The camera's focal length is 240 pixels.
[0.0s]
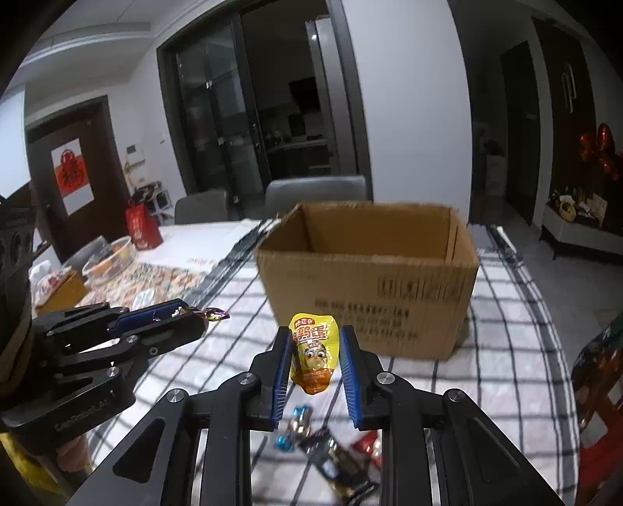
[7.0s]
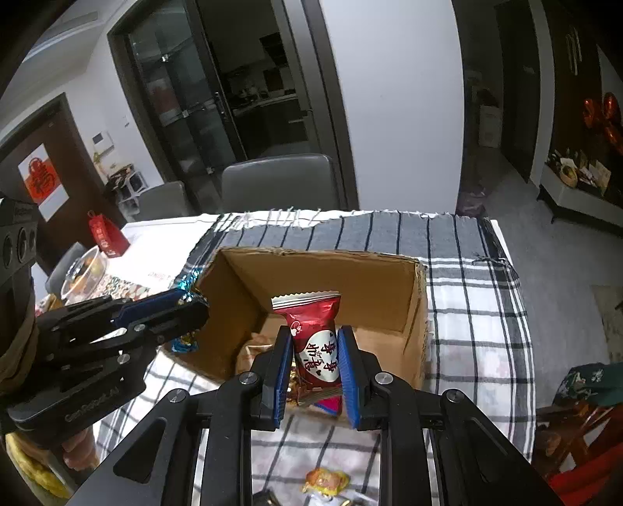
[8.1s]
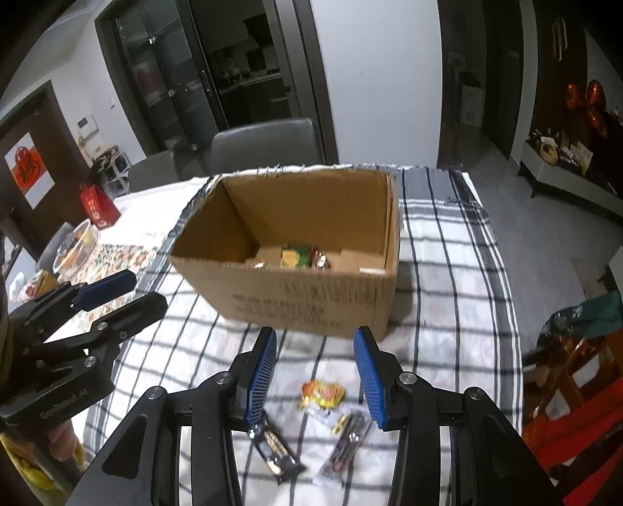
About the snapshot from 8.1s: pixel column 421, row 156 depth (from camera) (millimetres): 1191
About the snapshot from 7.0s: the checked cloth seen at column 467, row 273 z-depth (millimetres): 356
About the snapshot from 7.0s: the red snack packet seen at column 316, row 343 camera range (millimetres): 113
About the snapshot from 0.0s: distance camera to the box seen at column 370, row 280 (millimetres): 221
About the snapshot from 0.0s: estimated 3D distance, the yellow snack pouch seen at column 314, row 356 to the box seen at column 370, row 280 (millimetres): 121
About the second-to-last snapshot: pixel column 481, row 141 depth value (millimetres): 2234
